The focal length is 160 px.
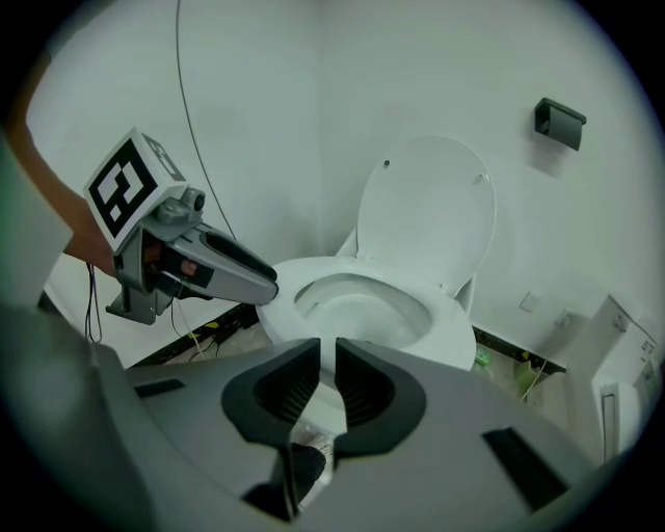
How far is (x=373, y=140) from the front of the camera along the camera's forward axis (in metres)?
0.63

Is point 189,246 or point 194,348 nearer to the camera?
point 189,246

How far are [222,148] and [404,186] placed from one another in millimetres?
701

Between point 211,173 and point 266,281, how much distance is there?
66.3 centimetres

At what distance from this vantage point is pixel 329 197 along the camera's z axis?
0.92 m

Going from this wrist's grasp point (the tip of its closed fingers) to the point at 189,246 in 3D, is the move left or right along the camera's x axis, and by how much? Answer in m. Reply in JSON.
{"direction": "left", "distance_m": 0.110}

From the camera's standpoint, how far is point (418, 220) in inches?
15.83

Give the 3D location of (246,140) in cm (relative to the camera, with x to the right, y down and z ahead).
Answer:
(-37.1, -53.5, 53.0)

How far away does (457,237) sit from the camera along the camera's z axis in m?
0.34

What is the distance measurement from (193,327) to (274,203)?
729 millimetres

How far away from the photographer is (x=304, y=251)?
1.06 metres

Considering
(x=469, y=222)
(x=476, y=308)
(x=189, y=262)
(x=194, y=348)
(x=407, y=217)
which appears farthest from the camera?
(x=476, y=308)

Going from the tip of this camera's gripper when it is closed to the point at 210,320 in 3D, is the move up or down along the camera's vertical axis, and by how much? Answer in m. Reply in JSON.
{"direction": "down", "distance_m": 0.219}

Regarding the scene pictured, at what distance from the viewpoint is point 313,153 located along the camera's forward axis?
0.81 m

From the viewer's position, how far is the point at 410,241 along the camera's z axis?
0.43 metres

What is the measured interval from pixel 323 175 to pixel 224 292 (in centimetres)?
95.2

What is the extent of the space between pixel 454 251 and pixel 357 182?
61.0cm

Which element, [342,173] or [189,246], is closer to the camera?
[189,246]

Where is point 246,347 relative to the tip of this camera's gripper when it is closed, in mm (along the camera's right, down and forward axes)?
(-369, 317, 488)

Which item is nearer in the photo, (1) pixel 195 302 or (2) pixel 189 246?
(2) pixel 189 246

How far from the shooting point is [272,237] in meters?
0.84

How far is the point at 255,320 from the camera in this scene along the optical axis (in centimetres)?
69.4

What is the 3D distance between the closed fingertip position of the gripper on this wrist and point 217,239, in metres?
0.17

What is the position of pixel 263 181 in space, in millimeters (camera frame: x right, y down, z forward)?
(-333, -400, 676)

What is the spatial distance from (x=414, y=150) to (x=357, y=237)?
1.032 ft

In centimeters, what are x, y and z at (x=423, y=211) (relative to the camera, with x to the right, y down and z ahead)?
(25.2, -14.4, 38.6)

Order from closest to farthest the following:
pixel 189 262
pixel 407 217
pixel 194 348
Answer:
pixel 189 262, pixel 407 217, pixel 194 348
